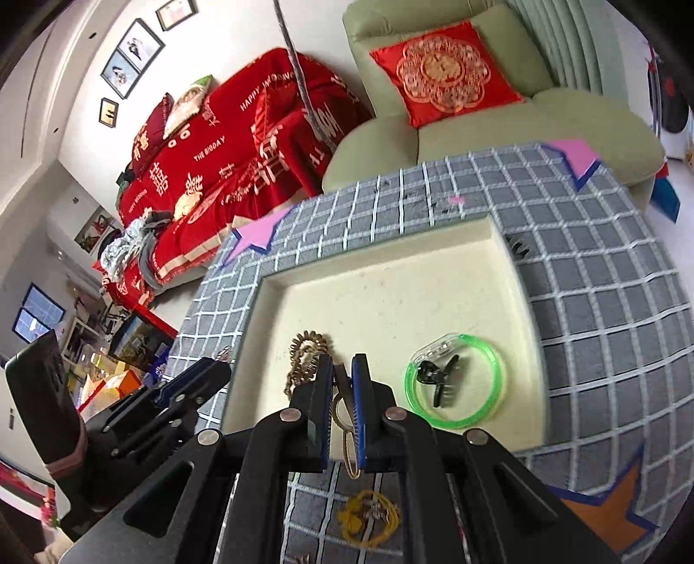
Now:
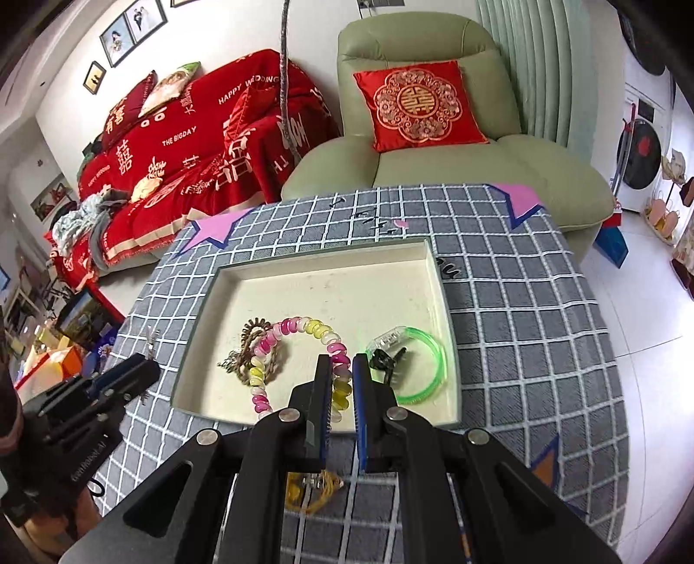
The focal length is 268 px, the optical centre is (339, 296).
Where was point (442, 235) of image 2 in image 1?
[504, 208]
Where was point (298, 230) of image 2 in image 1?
[343, 223]
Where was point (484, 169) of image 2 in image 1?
[528, 130]
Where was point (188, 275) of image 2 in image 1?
[234, 287]
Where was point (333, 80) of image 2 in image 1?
[350, 64]
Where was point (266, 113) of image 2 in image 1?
[291, 109]
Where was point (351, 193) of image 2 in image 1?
[396, 174]
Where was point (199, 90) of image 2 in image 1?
[218, 100]
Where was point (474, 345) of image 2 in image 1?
[558, 339]
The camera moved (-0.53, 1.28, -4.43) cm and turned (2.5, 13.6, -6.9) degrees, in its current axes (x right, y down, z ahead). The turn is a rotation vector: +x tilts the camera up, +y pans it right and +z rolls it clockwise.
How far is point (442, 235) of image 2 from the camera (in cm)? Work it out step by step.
Same point in image 1: (504, 208)
Lens distortion: too large to triangulate
Estimated depth: about 34.2 cm
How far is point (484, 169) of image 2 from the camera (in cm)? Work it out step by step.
Same point in image 1: (528, 130)
Lens distortion: too large to triangulate
Estimated depth: about 60.3 cm
